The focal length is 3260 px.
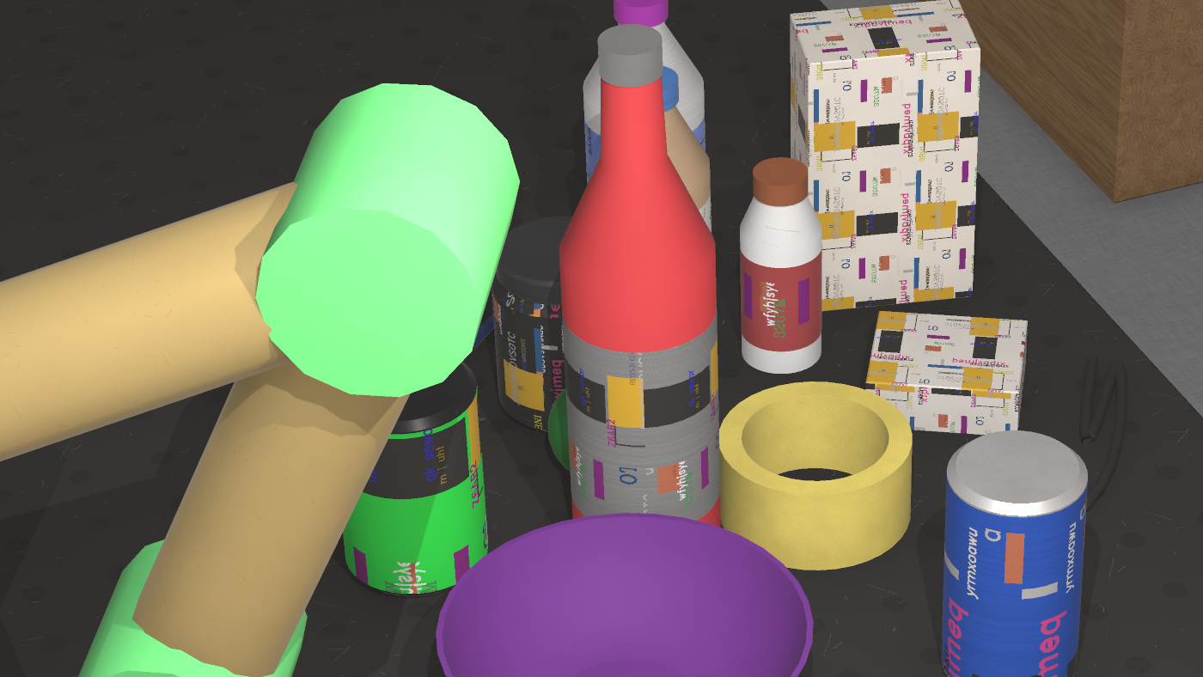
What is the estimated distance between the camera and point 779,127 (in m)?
2.040

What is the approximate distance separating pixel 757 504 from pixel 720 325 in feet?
0.719

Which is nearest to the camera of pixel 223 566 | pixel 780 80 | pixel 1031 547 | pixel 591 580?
pixel 223 566

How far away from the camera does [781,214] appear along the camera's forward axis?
176.7 centimetres

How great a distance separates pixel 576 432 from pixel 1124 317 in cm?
140.4

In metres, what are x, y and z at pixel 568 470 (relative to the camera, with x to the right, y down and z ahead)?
(-0.018, 0.070, 1.728)

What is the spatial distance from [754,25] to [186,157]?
38.9cm

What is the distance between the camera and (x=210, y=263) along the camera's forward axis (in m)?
1.194

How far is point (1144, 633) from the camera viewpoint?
1620 mm

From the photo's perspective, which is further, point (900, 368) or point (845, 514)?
point (900, 368)

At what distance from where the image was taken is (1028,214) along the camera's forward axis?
3092mm

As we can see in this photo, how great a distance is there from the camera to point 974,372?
1.759m

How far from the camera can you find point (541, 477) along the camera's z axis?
1746 millimetres

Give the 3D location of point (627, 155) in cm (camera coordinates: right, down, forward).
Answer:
(1.2, -8.6, 153.8)

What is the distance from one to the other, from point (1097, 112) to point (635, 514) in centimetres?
155.7

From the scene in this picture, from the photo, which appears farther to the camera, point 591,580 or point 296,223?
point 591,580

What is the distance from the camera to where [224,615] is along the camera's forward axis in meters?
1.295
